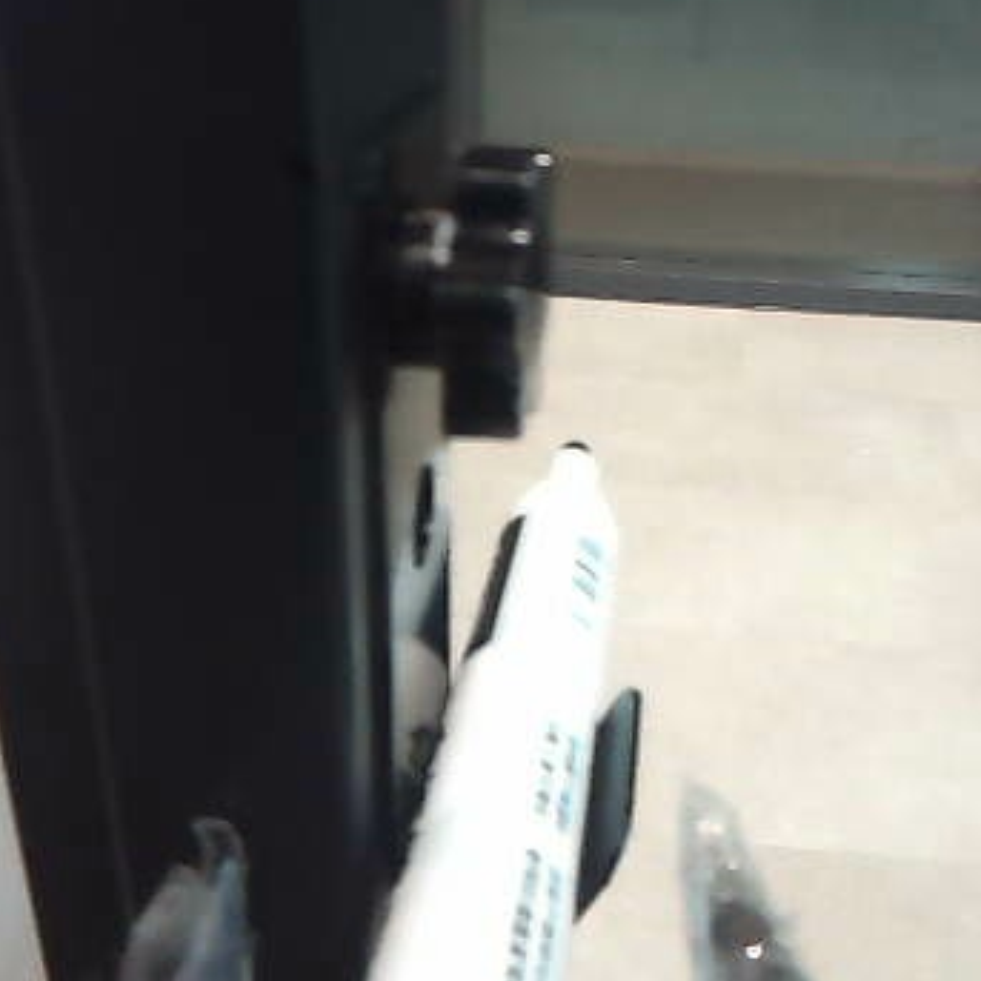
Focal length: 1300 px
Operator: In the real world, how long is the black clamp knob (mm)? Digits only.
Robot: 20
Operator: Could you tell me how far apart the white pen at [467, 968] and the black clamp knob at [473, 258] really are (mm)? Digits only.
Robot: 50
